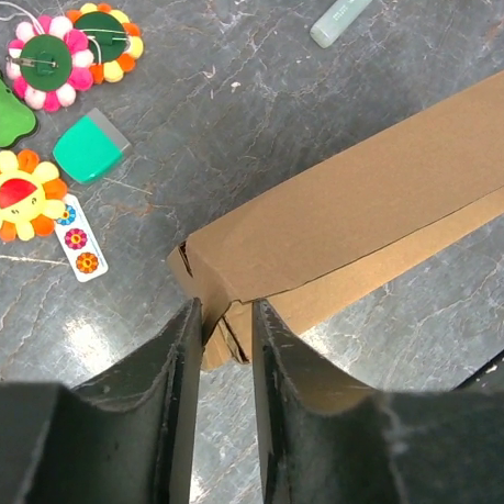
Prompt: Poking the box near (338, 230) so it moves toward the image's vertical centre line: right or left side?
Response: Right

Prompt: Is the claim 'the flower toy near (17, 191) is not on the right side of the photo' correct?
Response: Yes

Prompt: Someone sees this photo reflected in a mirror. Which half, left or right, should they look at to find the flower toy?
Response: Right

